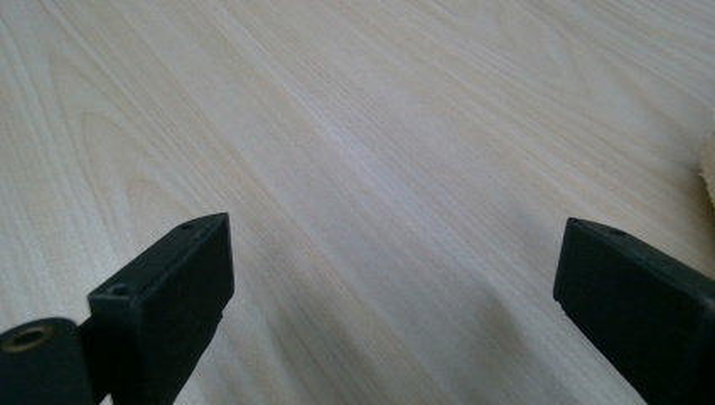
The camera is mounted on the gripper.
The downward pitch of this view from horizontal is 63 deg.
